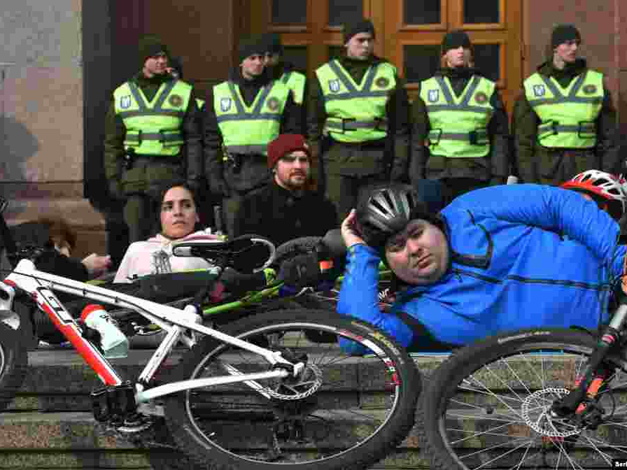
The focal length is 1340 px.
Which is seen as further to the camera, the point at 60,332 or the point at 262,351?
the point at 60,332

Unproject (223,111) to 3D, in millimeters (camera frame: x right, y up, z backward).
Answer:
(-670, 920, -10001)

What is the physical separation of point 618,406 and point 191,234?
3.37 metres

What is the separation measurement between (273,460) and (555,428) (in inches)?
47.5

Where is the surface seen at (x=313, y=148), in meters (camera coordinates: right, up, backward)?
(0.00, 0.64, -9.98)

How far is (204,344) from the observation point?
5.47 m

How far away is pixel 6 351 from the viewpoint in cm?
583

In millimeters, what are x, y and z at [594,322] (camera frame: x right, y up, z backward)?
(1201, -375, -5717)

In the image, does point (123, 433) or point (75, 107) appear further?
point (75, 107)

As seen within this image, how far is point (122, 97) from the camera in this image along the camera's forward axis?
401 inches

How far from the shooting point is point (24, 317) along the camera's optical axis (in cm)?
614

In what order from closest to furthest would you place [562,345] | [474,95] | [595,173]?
[562,345]
[595,173]
[474,95]

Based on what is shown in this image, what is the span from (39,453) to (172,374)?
0.86 metres

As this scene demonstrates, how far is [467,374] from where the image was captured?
4826 mm

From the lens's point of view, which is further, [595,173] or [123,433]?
[595,173]

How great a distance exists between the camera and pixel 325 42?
41.6 ft

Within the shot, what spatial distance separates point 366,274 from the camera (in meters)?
5.89

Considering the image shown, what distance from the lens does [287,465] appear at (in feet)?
17.2

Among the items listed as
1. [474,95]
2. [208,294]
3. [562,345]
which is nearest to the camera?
[562,345]

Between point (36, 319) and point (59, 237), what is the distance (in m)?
2.31

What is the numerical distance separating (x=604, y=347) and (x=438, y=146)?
17.6 ft

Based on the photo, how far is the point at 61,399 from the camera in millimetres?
6295

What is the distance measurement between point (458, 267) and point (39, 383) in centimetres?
205
